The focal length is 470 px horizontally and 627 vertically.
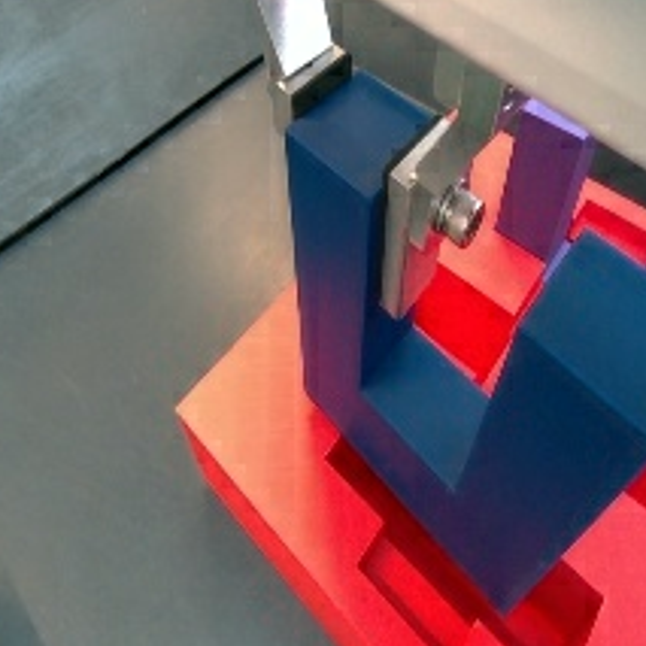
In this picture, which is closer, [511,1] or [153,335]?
[511,1]

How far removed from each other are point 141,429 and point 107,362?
4.6cm

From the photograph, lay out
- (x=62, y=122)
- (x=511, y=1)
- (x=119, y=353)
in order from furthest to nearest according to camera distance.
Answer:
(x=62, y=122)
(x=119, y=353)
(x=511, y=1)

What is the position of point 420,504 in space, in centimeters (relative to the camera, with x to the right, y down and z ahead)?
(3.5, 5.0, 16.9)

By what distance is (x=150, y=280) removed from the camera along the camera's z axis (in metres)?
0.323

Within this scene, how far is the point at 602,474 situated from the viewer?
97mm

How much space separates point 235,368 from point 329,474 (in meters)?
0.059

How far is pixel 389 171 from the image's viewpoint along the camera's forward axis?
0.385ft

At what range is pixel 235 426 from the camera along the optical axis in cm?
20.3

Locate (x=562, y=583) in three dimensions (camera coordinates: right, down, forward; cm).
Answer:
(9.2, 7.5, 17.5)

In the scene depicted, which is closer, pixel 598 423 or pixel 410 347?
pixel 598 423

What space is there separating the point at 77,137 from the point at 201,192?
0.338 ft

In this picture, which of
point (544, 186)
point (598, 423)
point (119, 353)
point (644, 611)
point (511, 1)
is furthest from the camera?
point (119, 353)

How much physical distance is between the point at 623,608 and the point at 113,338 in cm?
28.4

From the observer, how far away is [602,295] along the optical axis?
0.099 m

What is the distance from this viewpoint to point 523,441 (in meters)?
0.111

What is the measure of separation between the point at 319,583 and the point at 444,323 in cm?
13.7

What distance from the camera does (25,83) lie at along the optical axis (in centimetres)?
35.9

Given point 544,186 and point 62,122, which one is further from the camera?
point 62,122

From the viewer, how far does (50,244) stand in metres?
0.347

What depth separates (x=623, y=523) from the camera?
173 mm

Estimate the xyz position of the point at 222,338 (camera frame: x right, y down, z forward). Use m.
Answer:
(-0.062, 0.007, 0.296)
